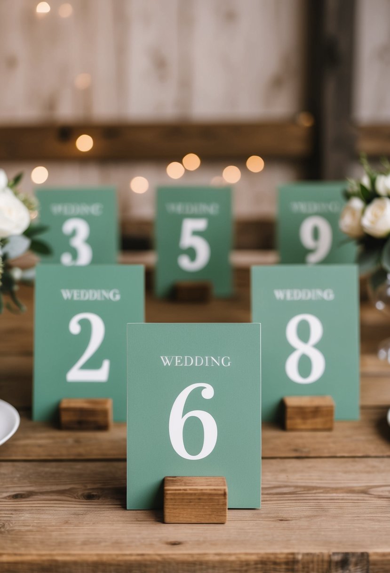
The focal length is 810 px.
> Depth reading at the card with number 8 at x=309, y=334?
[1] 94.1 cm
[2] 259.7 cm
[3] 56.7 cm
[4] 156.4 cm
[1] 94.1 cm
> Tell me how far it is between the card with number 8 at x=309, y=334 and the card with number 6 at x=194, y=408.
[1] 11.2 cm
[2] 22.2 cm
[2] 22.2 cm
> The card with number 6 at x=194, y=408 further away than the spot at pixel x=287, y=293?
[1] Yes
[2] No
[2] No
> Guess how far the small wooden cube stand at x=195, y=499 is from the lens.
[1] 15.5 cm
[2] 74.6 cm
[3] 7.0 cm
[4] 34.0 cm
[2] 74.6 cm
